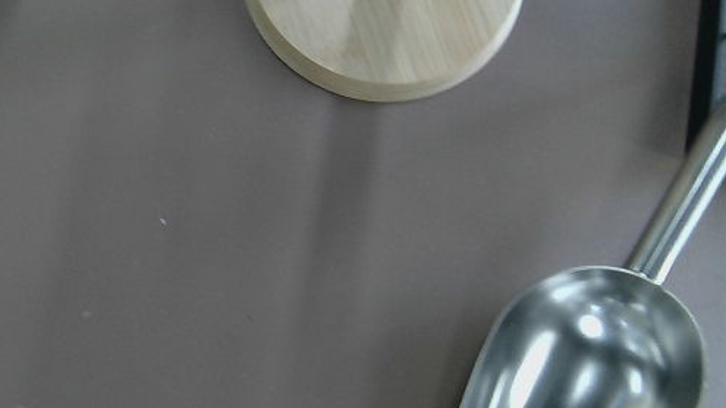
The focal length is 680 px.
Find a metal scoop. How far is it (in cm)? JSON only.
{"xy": [583, 391], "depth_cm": 31.0}
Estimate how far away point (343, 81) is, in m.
0.342
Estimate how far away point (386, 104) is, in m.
0.350
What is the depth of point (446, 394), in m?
0.331
